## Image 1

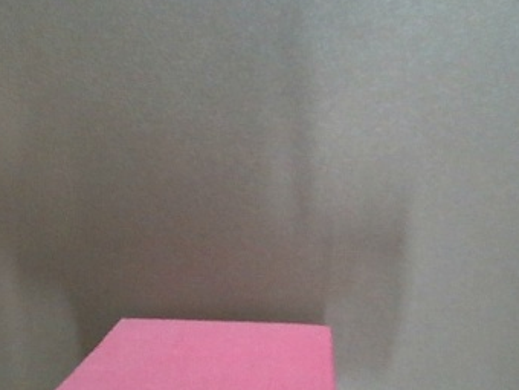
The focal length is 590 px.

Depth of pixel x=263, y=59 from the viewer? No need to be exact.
16 cm
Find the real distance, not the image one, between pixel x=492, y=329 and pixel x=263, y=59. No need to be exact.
10 cm
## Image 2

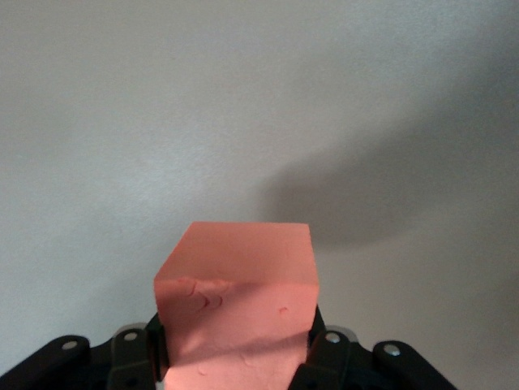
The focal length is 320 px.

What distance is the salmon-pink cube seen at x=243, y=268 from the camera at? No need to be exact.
12 cm
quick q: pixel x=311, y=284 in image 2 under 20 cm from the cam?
yes
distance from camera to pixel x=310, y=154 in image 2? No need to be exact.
22 cm
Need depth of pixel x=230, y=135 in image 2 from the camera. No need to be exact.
23 cm
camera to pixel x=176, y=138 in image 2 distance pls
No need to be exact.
23 cm
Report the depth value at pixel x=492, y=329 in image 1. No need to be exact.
17 cm
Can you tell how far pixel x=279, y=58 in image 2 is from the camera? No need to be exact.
21 cm
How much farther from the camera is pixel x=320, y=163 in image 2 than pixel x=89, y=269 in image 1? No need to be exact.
6 cm
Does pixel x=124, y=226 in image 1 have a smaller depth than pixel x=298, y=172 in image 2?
yes
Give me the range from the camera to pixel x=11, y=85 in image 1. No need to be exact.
17 cm
